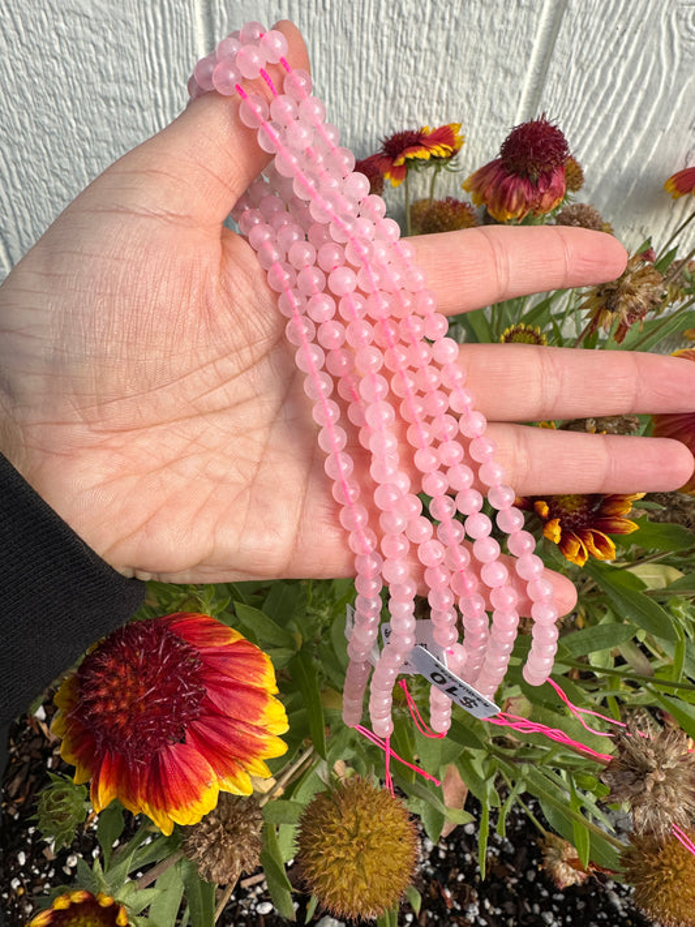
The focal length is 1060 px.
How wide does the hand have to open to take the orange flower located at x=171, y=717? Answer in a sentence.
The orange flower located at x=171, y=717 has a width of 0.060 m.
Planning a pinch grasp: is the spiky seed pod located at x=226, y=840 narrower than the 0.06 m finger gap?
Yes.
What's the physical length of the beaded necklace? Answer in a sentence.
The estimated length of the beaded necklace is 0.219 m.
